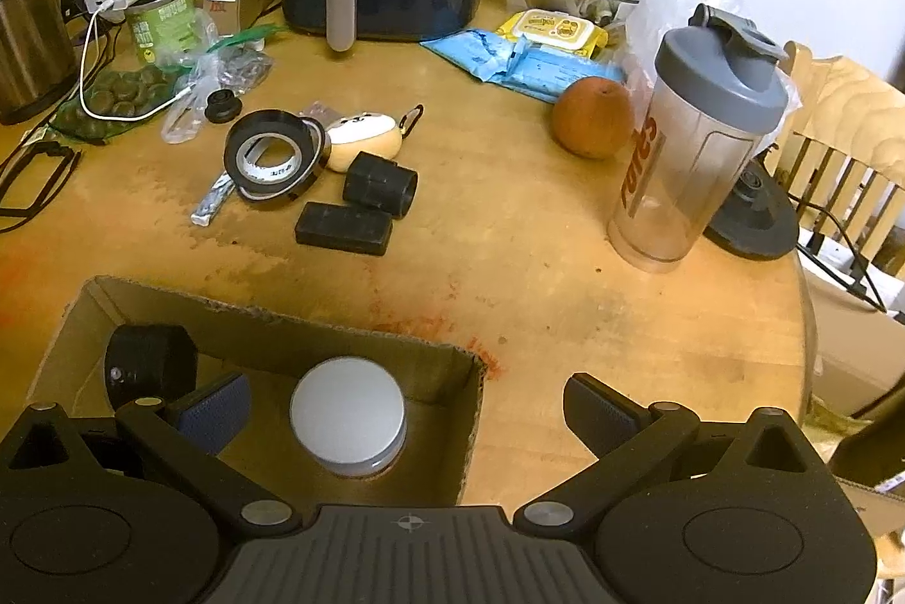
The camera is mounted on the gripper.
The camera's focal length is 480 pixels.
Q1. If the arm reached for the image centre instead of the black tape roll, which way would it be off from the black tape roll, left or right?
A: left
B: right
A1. B

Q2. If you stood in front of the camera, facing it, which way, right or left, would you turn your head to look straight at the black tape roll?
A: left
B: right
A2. B

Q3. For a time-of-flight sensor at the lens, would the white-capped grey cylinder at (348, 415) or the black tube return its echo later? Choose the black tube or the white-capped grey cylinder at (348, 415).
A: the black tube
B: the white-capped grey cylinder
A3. A

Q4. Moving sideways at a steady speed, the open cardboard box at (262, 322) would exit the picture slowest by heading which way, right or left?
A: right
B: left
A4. A

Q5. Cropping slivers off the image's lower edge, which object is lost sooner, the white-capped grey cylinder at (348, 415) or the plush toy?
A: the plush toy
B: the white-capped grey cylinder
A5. B

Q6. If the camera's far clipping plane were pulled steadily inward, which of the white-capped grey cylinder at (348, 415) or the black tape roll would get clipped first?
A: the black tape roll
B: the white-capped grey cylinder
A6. A

